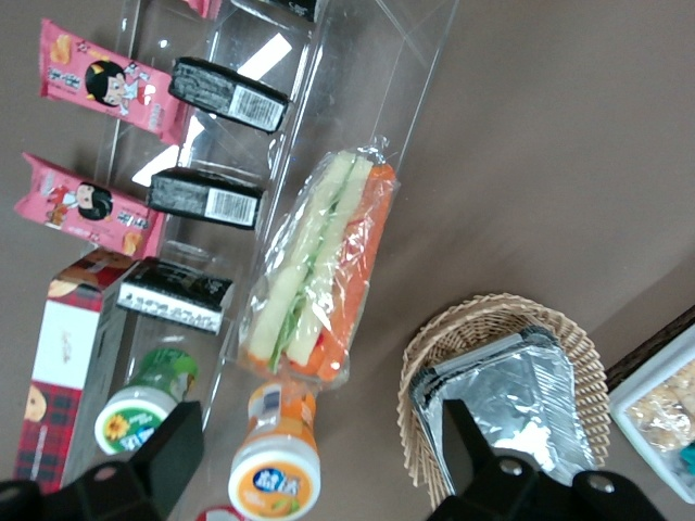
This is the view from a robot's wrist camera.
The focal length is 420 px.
Q: Compute the distance along the gripper's forward axis from the finger tips to the red plaid cookie box near [80, 333]. In mm, please.
A: 176
Q: Does the end effector have to travel left to line up with the red plaid cookie box near [80, 333]?
A: Yes
